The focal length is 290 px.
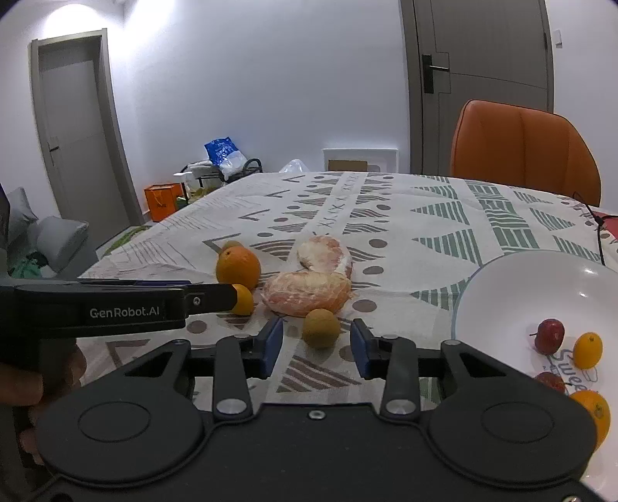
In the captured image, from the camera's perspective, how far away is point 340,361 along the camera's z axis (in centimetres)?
17.3

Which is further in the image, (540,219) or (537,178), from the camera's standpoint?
(537,178)

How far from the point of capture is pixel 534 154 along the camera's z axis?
22.51 inches

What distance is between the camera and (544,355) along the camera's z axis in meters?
0.14

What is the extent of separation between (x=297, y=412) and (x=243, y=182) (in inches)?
21.19

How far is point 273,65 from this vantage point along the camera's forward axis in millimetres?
1507

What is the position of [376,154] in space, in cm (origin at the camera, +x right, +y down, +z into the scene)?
(34.6, -58.4, 158.4)

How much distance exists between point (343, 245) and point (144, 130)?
2652mm

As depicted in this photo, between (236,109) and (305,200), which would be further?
(236,109)

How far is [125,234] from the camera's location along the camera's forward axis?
2.23 meters

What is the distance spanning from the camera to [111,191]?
209.4 cm

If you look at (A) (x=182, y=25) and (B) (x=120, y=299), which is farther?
(A) (x=182, y=25)

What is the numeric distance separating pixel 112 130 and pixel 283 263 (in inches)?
102.16

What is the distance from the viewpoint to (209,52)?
1.56 meters

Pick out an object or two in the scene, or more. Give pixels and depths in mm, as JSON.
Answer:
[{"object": "glossy white bowl", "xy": [521, 285], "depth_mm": 173}]

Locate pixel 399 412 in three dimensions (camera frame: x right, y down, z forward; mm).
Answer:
(18, 34, 54)

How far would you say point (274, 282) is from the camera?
220 mm

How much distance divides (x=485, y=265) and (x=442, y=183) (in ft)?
0.99
